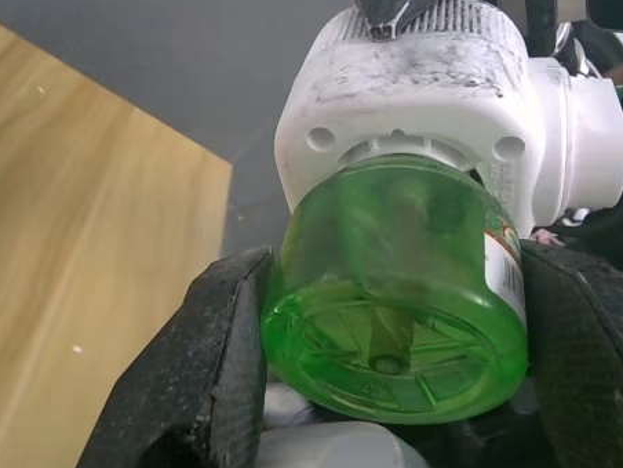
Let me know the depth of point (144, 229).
39.8 cm from the camera.
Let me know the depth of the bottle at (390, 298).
7.7 cm from the camera.
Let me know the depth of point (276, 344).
8.8 cm from the camera.
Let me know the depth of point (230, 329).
7.2 cm from the camera.
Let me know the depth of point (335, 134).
10.2 cm from the camera.
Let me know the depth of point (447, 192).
8.8 cm from the camera.
